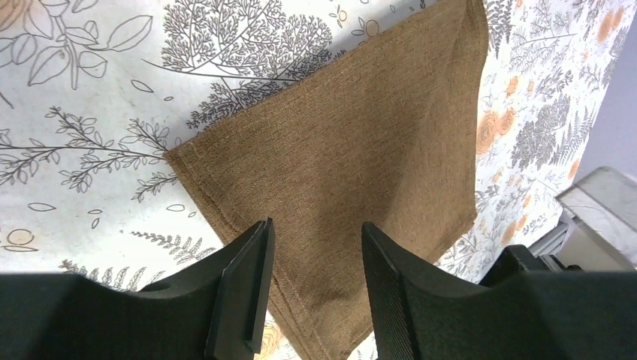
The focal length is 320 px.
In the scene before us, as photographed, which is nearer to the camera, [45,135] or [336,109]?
[45,135]

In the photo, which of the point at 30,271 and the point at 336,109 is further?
the point at 336,109

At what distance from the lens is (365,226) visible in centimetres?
13.2

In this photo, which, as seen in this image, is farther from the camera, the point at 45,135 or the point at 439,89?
the point at 439,89

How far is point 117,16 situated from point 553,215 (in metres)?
0.701

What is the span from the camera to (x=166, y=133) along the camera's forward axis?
0.147 m

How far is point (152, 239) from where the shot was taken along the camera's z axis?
159mm

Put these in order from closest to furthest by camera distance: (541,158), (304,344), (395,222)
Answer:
(304,344)
(395,222)
(541,158)

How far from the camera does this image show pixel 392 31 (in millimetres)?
192

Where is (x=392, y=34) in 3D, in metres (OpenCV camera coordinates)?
(0.043, -0.090, 0.193)

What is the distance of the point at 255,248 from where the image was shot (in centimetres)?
10.9

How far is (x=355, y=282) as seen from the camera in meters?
0.253

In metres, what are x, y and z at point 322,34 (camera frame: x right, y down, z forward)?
(0.001, -0.082, 0.177)

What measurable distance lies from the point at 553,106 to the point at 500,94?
15.5cm

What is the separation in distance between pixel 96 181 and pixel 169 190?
0.098 feet

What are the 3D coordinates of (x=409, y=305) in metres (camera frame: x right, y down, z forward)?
(0.018, 0.025, 0.066)

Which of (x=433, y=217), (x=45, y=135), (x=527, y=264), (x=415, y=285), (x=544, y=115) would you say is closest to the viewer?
(x=415, y=285)

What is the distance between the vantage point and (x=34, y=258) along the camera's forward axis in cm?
13.2

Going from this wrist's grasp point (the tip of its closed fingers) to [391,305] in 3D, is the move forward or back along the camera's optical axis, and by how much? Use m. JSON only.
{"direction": "back", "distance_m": 0.067}

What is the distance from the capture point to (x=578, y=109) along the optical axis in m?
0.476

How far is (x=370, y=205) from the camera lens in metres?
0.238

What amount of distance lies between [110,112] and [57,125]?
0.018 meters

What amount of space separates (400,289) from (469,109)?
25.2 cm

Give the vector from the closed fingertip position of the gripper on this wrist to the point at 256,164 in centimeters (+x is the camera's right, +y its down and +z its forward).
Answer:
(-3.1, -2.9, 2.2)

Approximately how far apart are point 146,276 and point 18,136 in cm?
8.3

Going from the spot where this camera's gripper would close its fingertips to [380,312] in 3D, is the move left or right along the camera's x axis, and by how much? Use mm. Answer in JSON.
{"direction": "right", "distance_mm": 21}

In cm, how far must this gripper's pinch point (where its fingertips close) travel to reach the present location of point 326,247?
8.0
